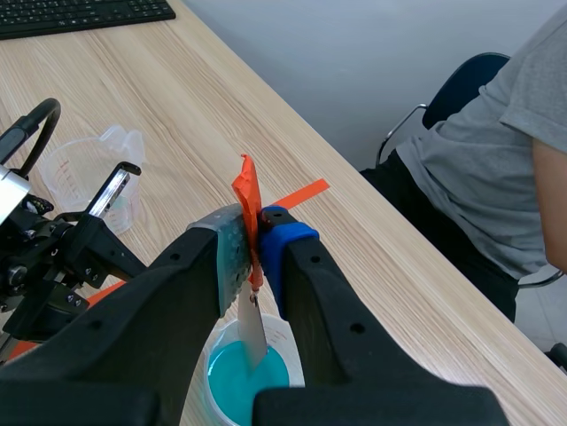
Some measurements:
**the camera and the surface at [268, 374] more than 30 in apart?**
no

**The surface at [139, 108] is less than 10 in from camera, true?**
no

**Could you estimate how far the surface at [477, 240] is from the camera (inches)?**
Estimated at 27 in.

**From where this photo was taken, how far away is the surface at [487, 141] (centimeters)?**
Its depth is about 64 cm.

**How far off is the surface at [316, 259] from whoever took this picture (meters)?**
Around 0.09 m.

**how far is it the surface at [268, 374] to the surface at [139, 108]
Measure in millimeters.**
Just about 437 mm.

